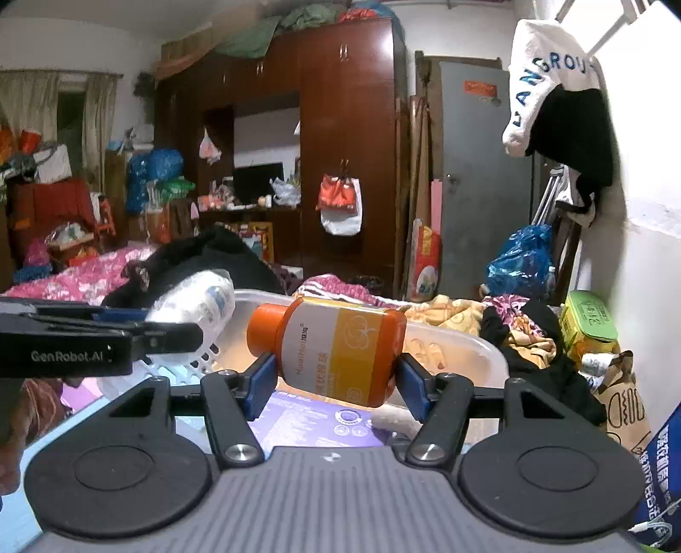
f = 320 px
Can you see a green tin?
Yes
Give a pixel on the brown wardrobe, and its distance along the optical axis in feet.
(341,149), 7.2 ft
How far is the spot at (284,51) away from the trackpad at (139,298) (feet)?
No trackpad in view, so I can't say.
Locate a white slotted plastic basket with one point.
(460,353)
